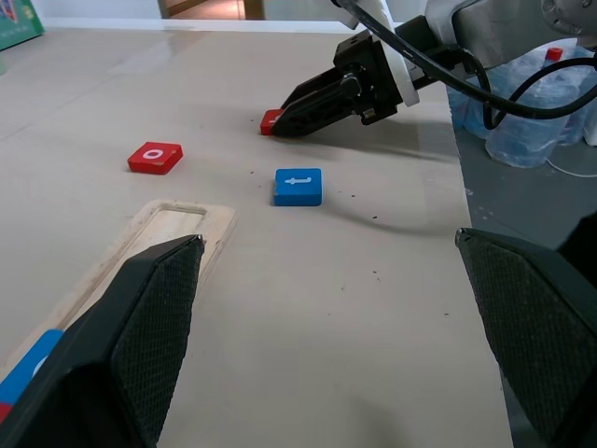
Operator: Planning a pinch grasp on the blue square tile at (299, 189): how wide is it?
Options: 53 millimeters | 30 millimeters
Robot: 30 millimeters
Operator: i need the depth for the blue square tile at (299, 189)
Options: 236 millimeters | 420 millimeters
Robot: 236 millimeters
